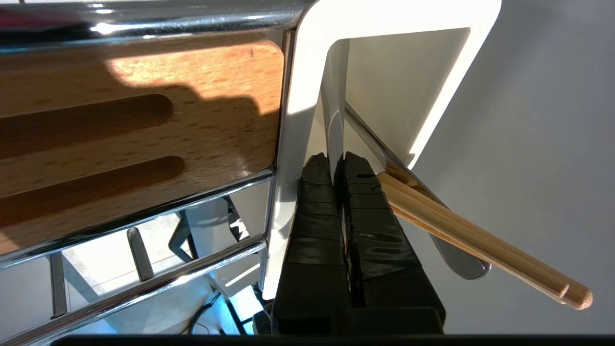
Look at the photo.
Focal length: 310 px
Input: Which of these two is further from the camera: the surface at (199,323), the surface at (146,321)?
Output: the surface at (199,323)
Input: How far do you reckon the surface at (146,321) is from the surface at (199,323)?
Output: 0.3 m
